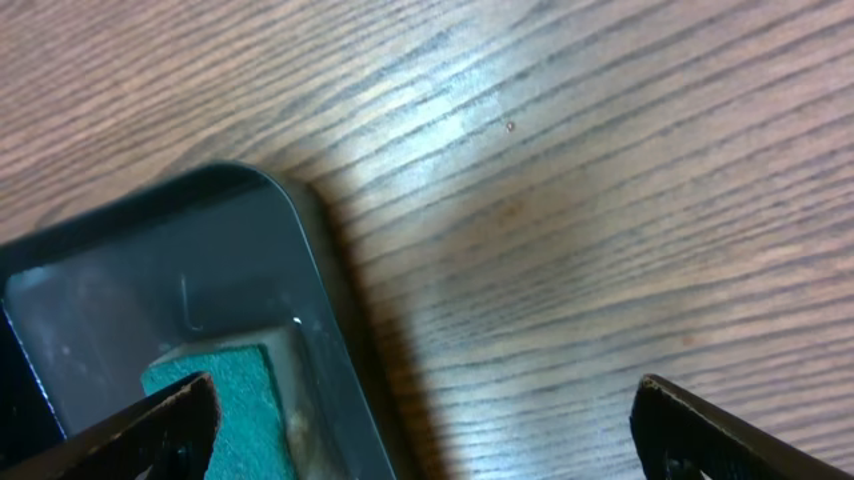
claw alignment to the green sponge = left: 69 mm and down: 75 mm
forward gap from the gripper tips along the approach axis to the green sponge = 49 mm
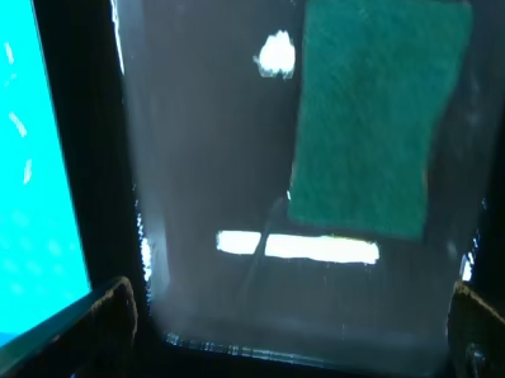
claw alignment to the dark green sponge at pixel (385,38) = right: 39 mm and up: 43 mm
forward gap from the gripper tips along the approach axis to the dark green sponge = 101 mm
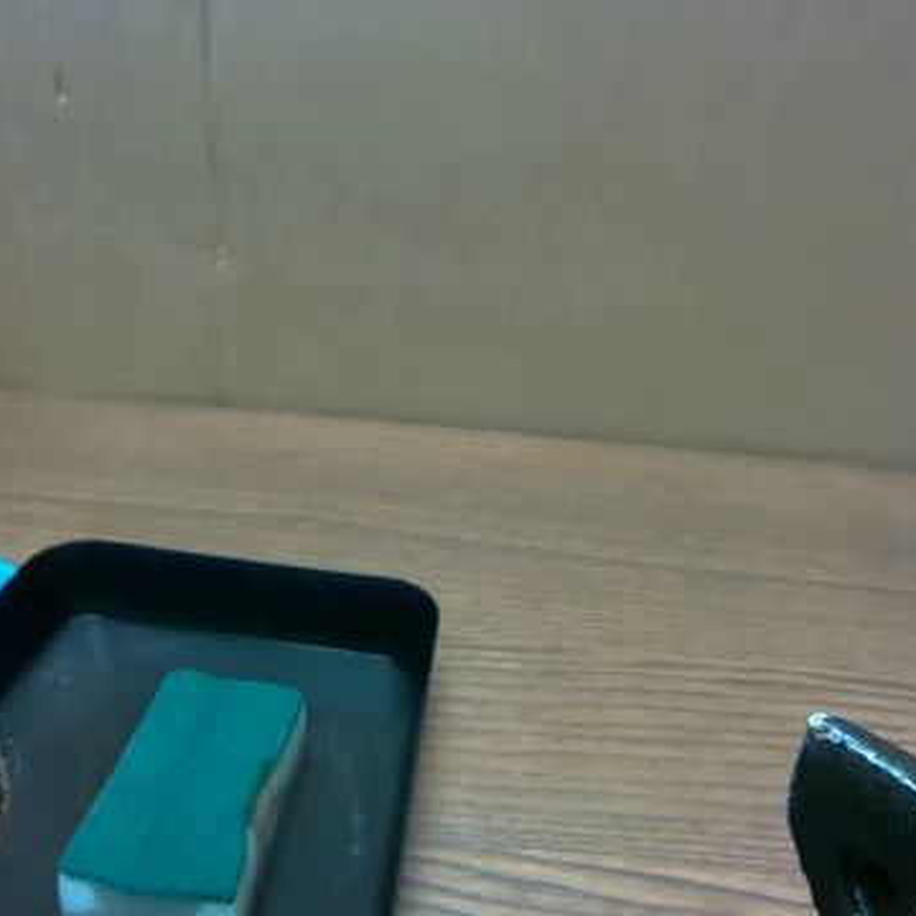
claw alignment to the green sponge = left: 71 mm and down: 145 mm
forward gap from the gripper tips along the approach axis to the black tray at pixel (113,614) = 254 mm
